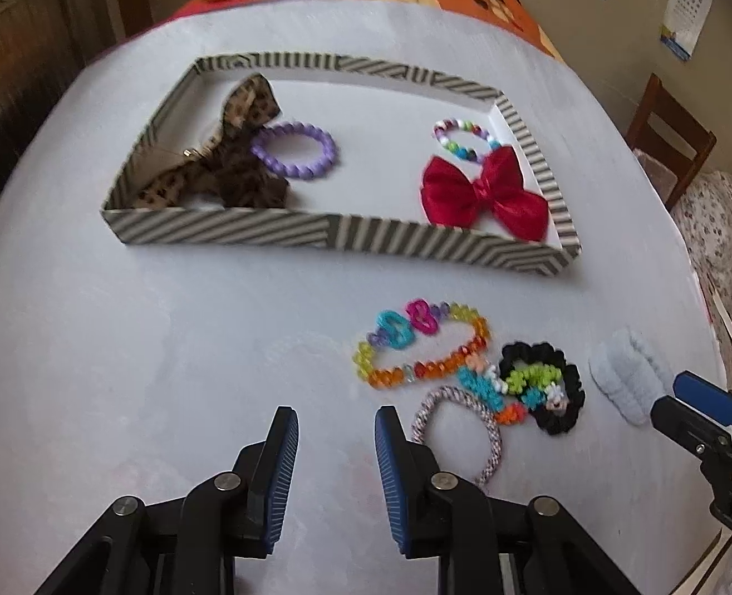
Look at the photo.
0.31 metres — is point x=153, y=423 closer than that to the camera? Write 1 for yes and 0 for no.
1

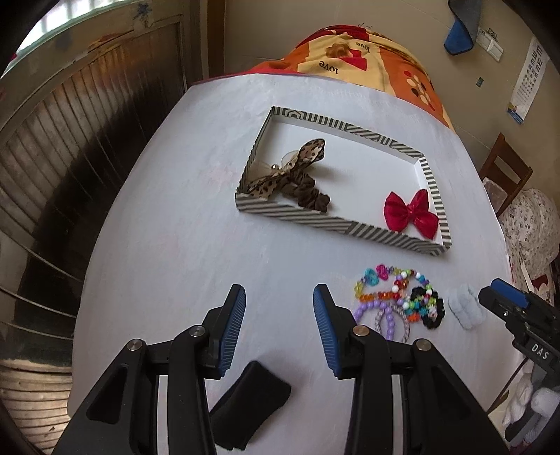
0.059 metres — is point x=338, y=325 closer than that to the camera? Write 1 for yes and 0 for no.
0

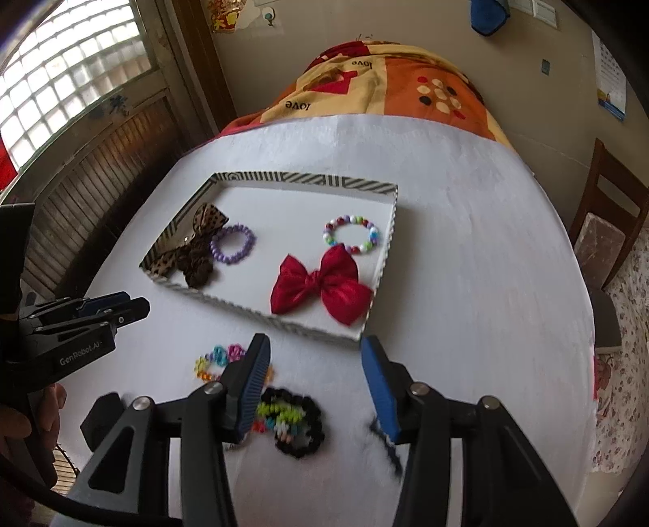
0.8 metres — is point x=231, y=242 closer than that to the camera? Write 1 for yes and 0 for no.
1

